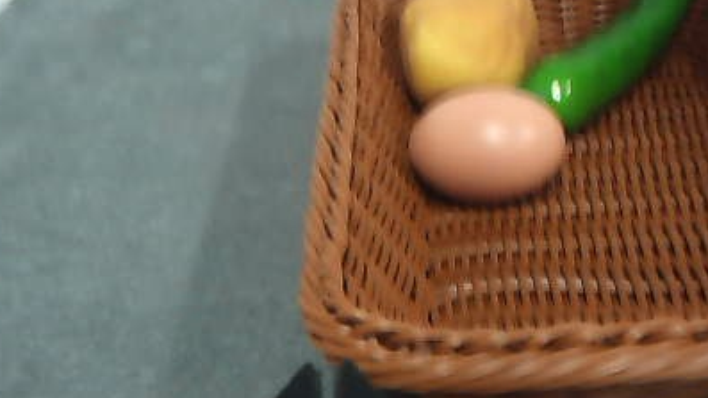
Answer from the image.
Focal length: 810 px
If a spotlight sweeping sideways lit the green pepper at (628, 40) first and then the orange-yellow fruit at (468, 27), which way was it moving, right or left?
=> left
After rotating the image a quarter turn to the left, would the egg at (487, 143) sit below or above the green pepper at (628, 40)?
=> below
